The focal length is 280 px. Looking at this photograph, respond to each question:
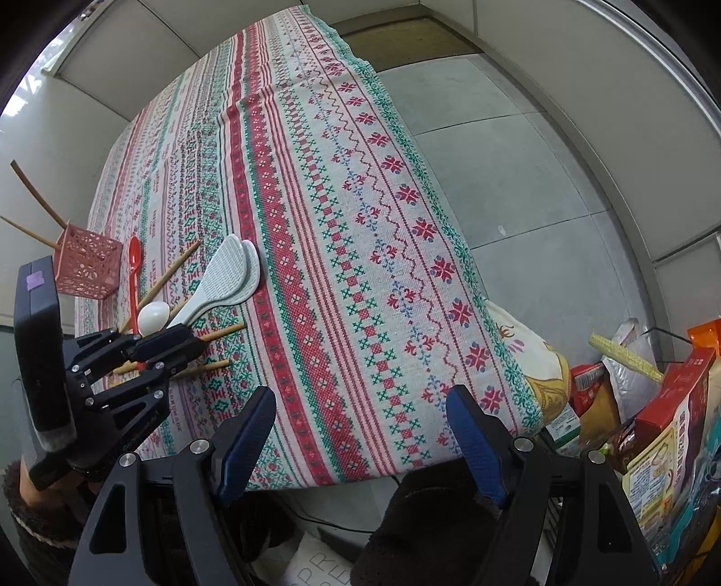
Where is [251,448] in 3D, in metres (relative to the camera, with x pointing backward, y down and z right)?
(-0.083, 0.046, -0.038)

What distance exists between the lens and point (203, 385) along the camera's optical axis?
205mm

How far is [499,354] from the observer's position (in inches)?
6.35

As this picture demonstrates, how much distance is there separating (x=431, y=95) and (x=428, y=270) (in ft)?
2.14

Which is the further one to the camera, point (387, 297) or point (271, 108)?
point (271, 108)

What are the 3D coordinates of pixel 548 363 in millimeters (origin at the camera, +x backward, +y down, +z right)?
(-196, 39, 158)

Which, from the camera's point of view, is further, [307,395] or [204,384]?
[204,384]

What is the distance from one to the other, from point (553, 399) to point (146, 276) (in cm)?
41.7

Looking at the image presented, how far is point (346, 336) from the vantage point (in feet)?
0.58

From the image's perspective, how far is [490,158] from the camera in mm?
470

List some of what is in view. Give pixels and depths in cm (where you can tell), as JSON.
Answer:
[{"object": "cushion", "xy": [536, 351], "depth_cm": 20.8}, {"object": "grey tiled floor", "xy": [518, 180], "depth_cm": 45.1}, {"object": "pink lattice holder", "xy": [88, 266]}]

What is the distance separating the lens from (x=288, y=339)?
18.7 centimetres

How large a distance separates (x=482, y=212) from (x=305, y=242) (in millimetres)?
411

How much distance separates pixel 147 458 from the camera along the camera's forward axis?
217 millimetres

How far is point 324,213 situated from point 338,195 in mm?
17

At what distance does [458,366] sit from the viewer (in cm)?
15.6

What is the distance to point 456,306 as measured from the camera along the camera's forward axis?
161mm

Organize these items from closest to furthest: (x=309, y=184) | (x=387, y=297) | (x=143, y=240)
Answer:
1. (x=387, y=297)
2. (x=309, y=184)
3. (x=143, y=240)
